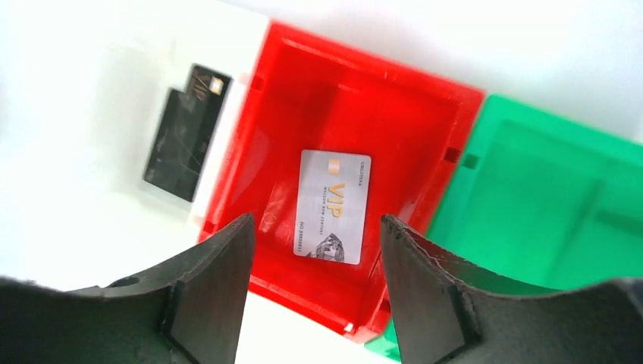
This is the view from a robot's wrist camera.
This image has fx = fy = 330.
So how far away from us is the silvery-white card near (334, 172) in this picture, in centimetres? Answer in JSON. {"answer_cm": 25.4}
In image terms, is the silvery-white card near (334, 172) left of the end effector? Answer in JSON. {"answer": false}
